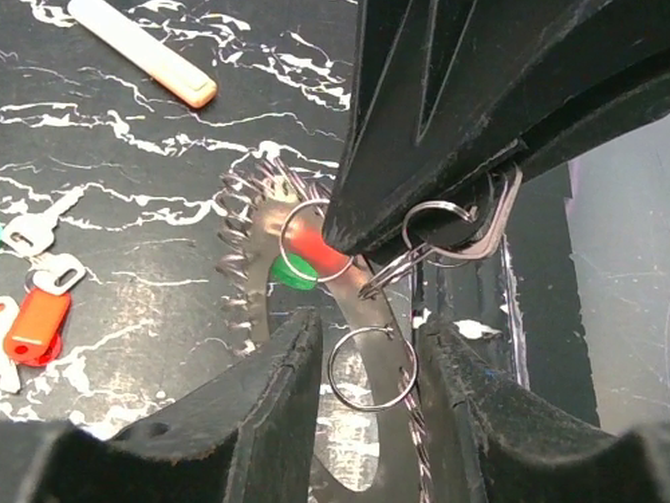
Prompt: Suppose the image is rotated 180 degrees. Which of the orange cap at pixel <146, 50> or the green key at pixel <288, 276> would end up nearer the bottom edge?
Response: The orange cap

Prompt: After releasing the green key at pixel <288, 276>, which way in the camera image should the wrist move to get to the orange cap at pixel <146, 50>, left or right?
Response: Left

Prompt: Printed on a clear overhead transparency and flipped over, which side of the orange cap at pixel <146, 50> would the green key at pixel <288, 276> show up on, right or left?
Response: Left

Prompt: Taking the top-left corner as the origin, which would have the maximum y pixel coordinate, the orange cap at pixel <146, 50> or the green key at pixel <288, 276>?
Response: The green key

